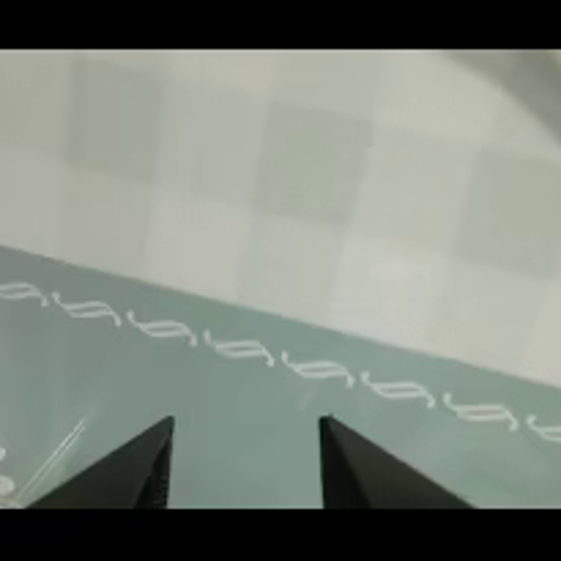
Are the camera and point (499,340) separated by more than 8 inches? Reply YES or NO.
YES
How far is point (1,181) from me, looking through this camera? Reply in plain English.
Looks like 10.5 inches.
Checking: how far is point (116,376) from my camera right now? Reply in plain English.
11.4 inches, roughly.
